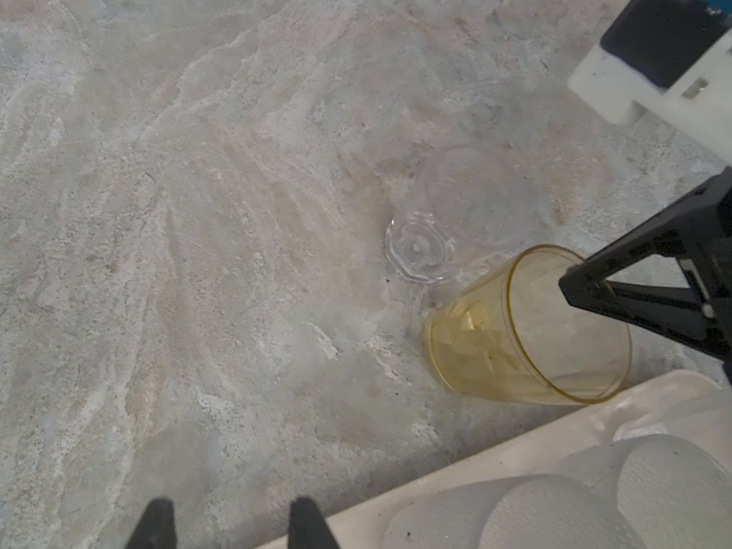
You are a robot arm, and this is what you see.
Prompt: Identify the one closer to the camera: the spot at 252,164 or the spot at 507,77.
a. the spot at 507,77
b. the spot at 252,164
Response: b. the spot at 252,164

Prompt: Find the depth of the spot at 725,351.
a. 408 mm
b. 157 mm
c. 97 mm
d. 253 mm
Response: d. 253 mm

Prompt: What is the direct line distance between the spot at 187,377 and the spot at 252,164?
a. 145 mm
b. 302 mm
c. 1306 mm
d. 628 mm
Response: a. 145 mm

